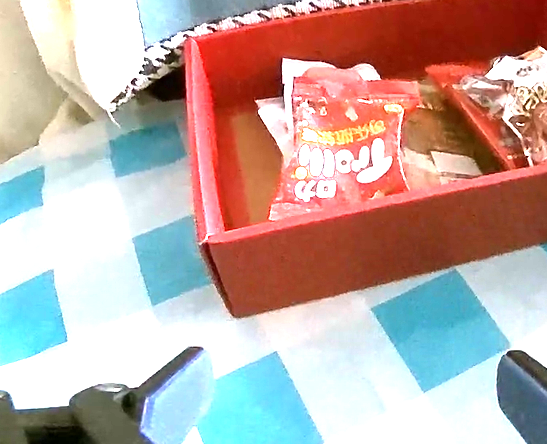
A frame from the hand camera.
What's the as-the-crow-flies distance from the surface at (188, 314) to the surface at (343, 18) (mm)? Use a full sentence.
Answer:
The real-world distance between the surface at (188, 314) and the surface at (343, 18) is approximately 228 millimeters.
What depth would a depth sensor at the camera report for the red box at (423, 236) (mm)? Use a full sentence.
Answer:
Seen from the camera, the red box at (423, 236) lies at a depth of 268 millimeters.
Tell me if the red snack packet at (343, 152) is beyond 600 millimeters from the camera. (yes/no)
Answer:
No
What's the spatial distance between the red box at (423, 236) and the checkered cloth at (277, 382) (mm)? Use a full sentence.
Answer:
Measured point to point, the red box at (423, 236) and the checkered cloth at (277, 382) are 105 millimeters apart.
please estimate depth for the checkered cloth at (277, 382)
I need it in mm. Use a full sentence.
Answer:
In this image, the depth of the checkered cloth at (277, 382) is roughly 270 millimeters.
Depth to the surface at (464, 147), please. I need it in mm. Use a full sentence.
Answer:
The picture puts the surface at (464, 147) at a depth of 334 millimeters.
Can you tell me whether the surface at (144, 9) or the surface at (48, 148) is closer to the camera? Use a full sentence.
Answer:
The surface at (144, 9) and the surface at (48, 148) differ in depth, and the closer of them is the surface at (144, 9).
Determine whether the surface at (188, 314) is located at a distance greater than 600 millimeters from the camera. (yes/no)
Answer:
No
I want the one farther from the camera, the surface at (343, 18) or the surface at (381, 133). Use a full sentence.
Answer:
Of the surface at (343, 18) and the surface at (381, 133), the one farther from the camera is the surface at (343, 18).
